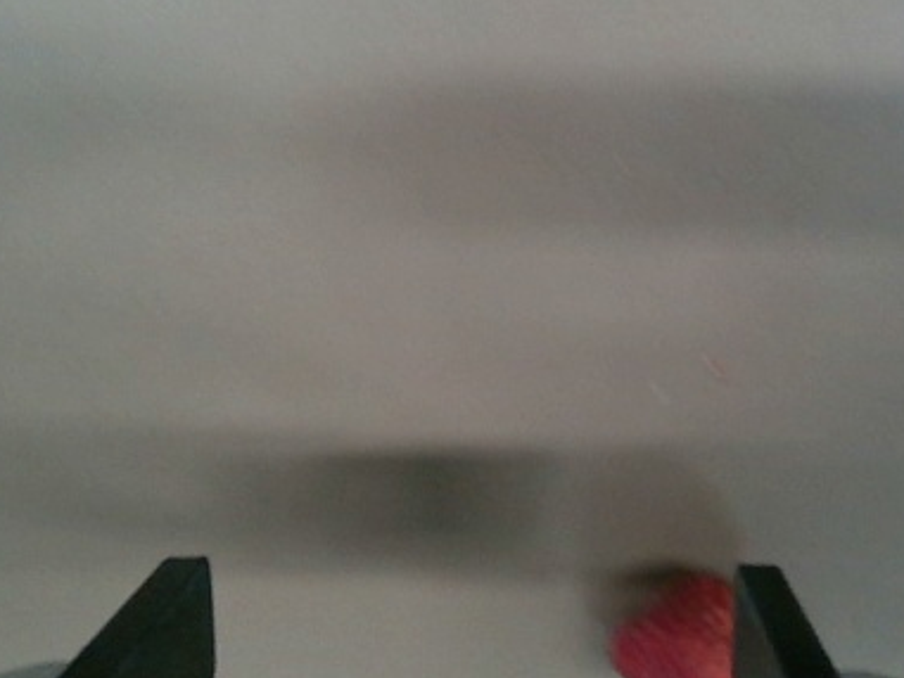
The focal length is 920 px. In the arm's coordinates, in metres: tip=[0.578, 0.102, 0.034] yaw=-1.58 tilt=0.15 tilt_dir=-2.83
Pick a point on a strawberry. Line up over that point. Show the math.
Strawberry: pixel (670, 650)
Spot straight below the gripper: (482, 469)
Error right in the image ≈ 0.039 m
Error up in the image ≈ -0.037 m
Image right, in the arm's axes = (cos(yaw), sin(yaw)) = (cos(-1.58), sin(-1.58)) = (-0.009, -1.000)
Image up, in the arm's axes = (-sin(yaw), cos(yaw)) = (1.000, -0.009)
Move = error right × image right + error up × image up = 0.039 × (-0.009, -1.000) + (-0.037) × (1.000, -0.009) = (-0.037, -0.039) m
Goal = tip + move = (0.578, 0.102) + (-0.037, -0.039) = (0.541, 0.063) m
Length of the move = √((-0.037)² + (-0.039)²) = 0.054 m
Lined up before the move (within 0.02 m)? 0.054 ≥ 0.02, so no
